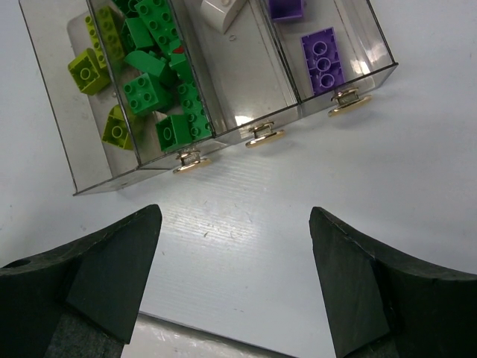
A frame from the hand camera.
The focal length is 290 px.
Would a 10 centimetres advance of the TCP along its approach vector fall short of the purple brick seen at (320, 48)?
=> Yep.
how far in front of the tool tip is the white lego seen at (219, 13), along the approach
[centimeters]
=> 24.2
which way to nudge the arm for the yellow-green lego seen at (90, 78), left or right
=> left
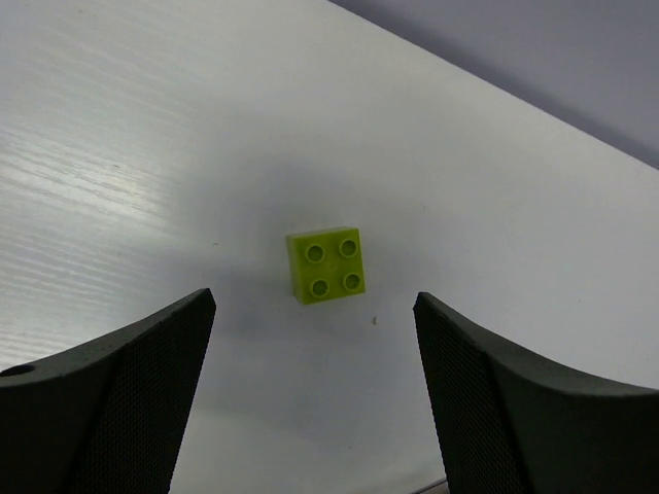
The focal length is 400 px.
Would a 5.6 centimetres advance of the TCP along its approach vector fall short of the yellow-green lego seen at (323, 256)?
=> Nope.
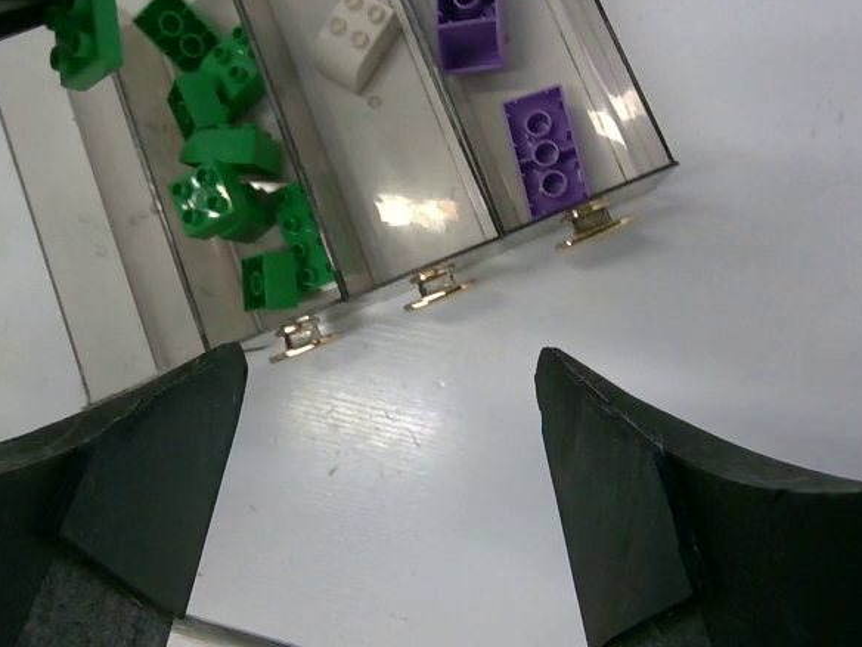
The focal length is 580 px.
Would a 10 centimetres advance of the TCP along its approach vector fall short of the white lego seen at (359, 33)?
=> Yep.
